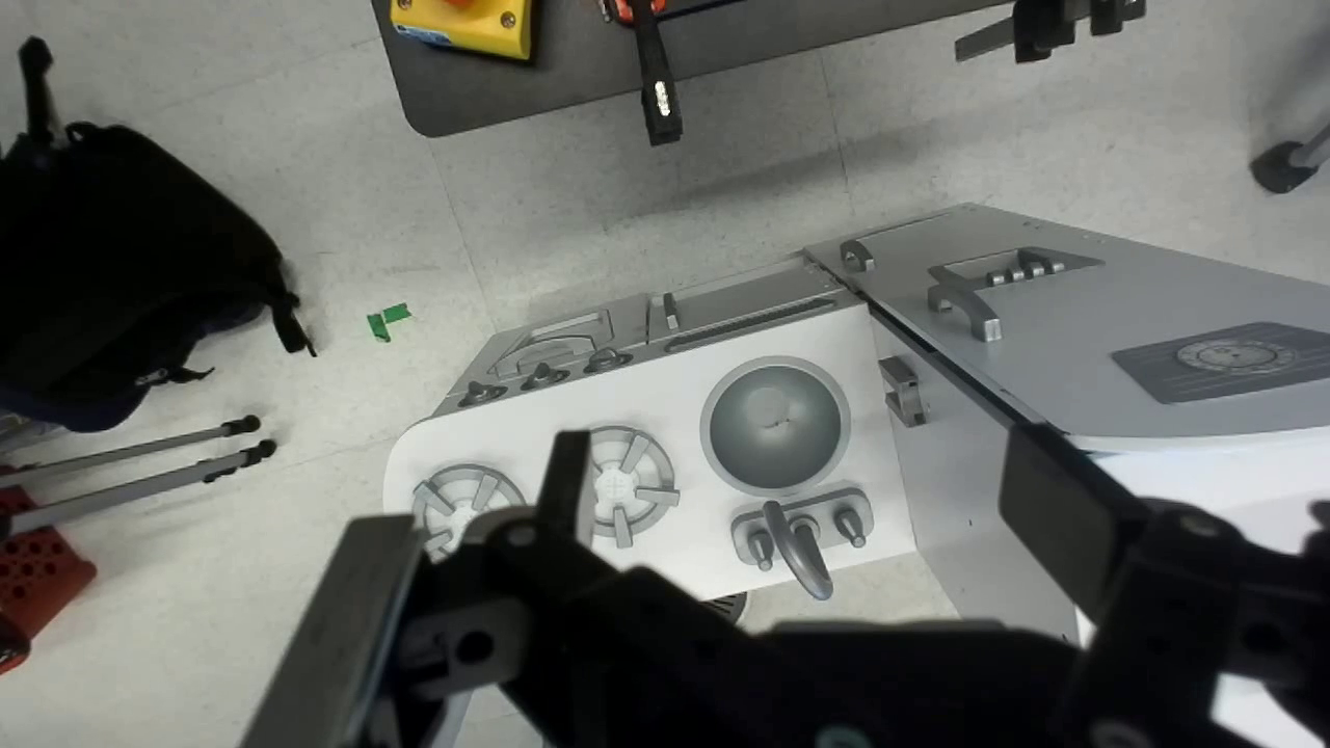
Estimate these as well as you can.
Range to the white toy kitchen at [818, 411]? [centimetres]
84.8 cm

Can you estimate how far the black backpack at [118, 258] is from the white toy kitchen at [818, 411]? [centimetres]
93.9 cm

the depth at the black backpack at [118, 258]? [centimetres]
102.2 cm

